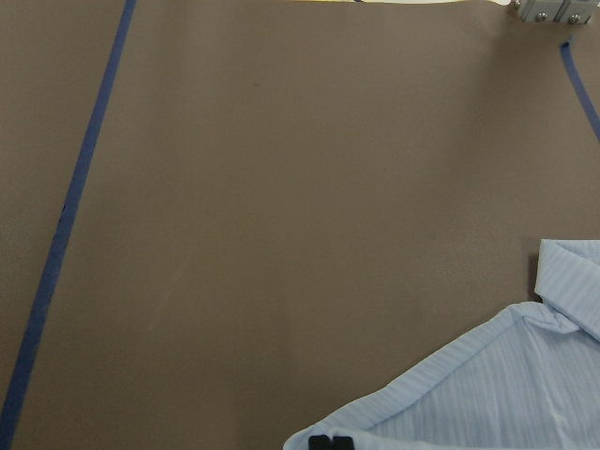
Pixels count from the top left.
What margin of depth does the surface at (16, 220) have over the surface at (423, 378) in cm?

4.1

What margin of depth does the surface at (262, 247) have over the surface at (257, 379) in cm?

4.1

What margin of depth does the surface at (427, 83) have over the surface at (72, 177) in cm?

6.3

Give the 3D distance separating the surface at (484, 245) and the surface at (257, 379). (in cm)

17.2

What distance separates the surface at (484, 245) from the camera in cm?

29.3

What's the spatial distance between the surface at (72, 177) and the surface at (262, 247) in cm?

14.5

